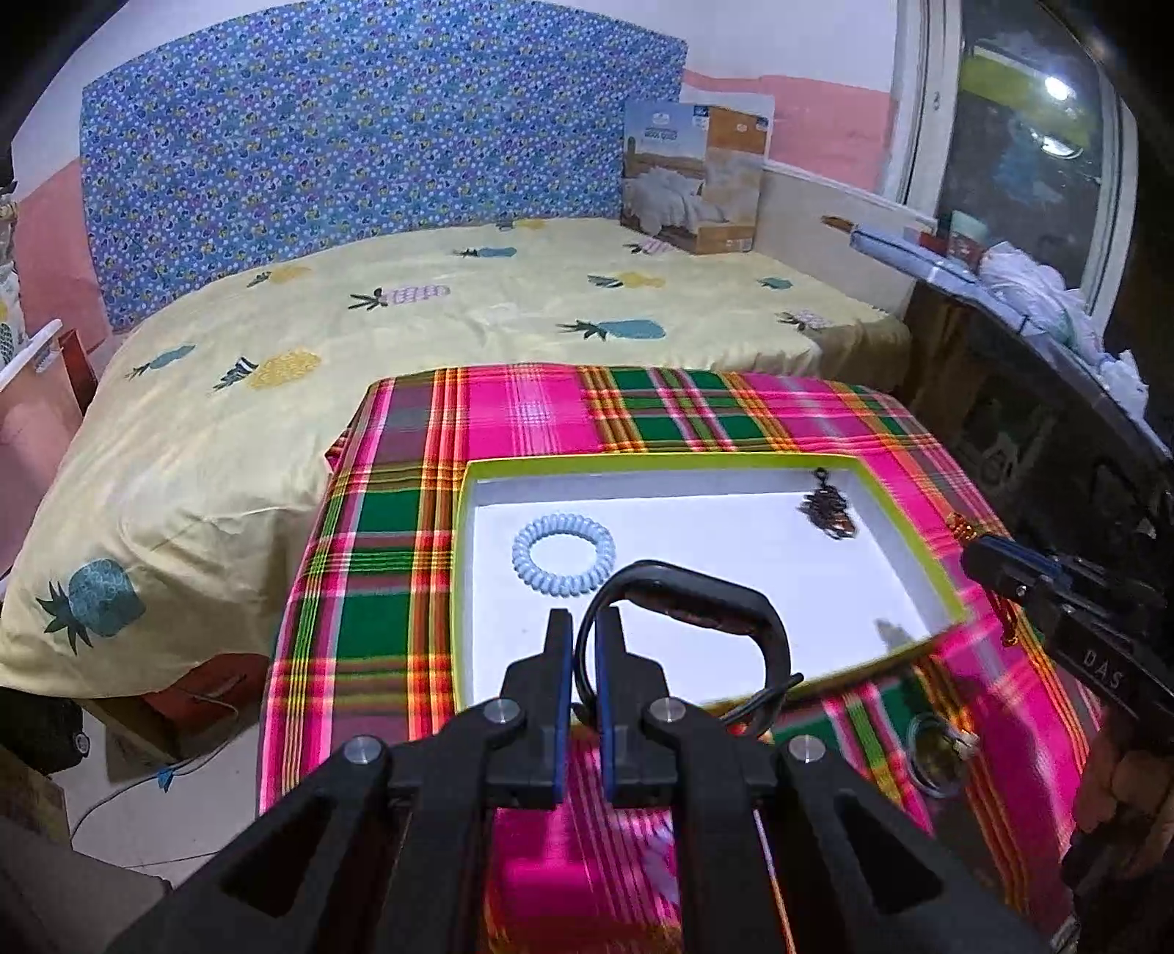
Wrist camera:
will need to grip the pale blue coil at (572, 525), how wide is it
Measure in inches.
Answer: 2.2 in
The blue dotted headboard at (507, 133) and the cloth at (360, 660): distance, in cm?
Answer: 144.5 cm
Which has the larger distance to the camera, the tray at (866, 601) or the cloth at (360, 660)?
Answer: the tray
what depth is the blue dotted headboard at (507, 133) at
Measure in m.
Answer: 1.003 m
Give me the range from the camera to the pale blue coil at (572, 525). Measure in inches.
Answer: 10.0 in
